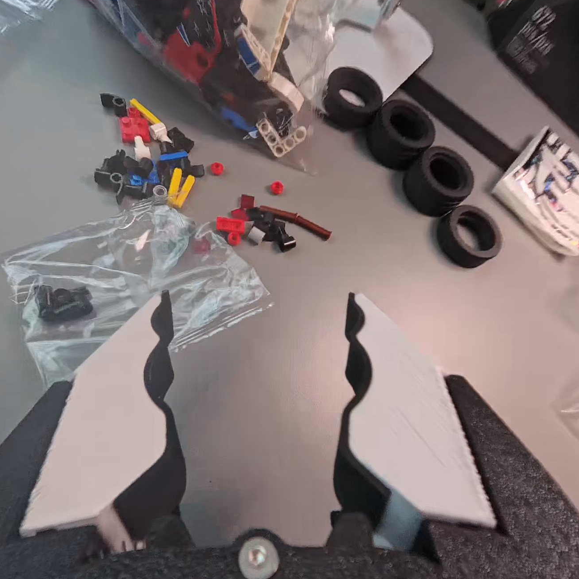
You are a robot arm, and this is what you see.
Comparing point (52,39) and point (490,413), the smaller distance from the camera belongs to point (490,413).
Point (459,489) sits 6 centimeters from the camera.
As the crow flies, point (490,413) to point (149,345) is 9 centimeters.
